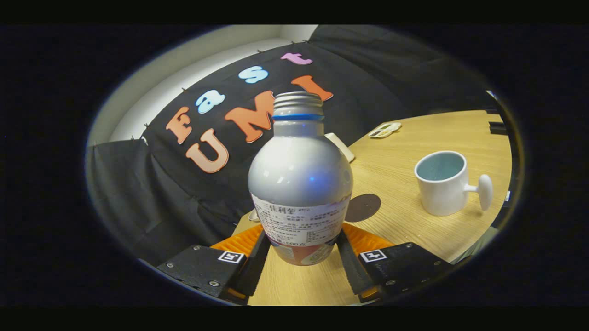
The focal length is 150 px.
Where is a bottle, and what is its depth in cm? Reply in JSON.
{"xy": [299, 177], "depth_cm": 7.1}
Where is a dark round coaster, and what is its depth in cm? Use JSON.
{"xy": [362, 207], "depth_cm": 25.5}
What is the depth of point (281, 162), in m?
0.074
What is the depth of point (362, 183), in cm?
32.1
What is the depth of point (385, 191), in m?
0.245
